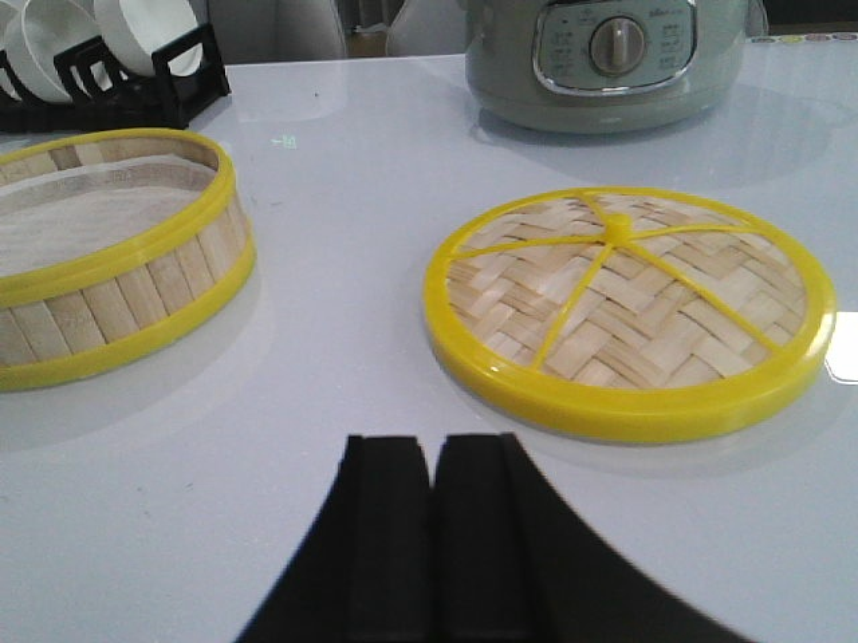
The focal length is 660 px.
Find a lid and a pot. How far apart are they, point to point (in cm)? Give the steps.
Lid: pixel (629, 308), depth ≈ 32.5 cm
Pot: pixel (603, 60), depth ≈ 49.8 cm
Gap in the image plane ≈ 18.8 cm
Depth gap = 49.8 - 32.5 = 17.3 cm
Total distance = sqrt(gap in the image plane^2 + depth gap^2) = sqrt(18.8^2 + 17.3^2) = 25.5 cm
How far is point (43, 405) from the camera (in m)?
0.36
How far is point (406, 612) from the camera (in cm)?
7.3
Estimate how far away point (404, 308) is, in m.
0.40
